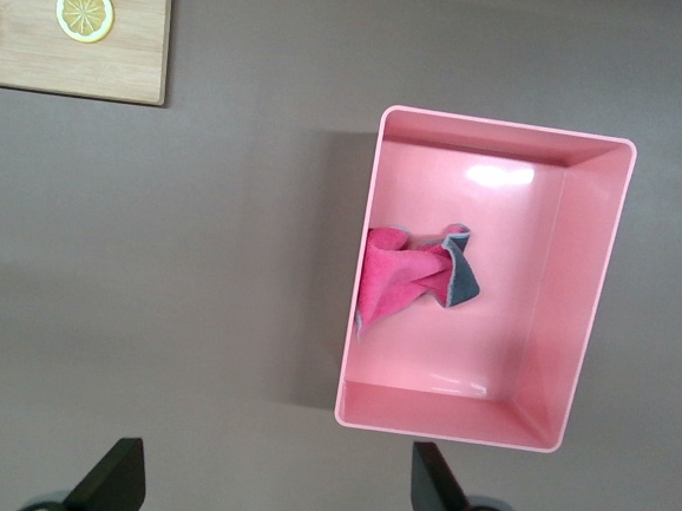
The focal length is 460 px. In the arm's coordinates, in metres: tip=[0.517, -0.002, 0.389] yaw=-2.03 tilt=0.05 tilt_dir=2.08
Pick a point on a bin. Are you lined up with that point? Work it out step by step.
Bin: pixel (592, 295)
Spot straight below the gripper: (308, 284)
Offset right in the picture ≈ 0.286 m
Offset up in the picture ≈ 0.000 m
Picture right, in the arm's axes = (cos(yaw), sin(yaw)) = (cos(-2.03), sin(-2.03)) = (-0.443, -0.896)
Picture up, in the arm's axes = (-sin(yaw), cos(yaw)) = (0.896, -0.443)
Move = offset right * picture right + offset up * picture up = 0.286 * (-0.443, -0.896) + 0.000 * (0.896, -0.443) = (-0.127, -0.256) m
Target = tip + move = (0.517, -0.002) + (-0.127, -0.256) = (0.390, -0.258) m
Length of the move = sqrt((-0.127)^2 + (-0.256)^2) = 0.286 m
Lined up (within 0.02 m)? 0.286 >= 0.02, so no
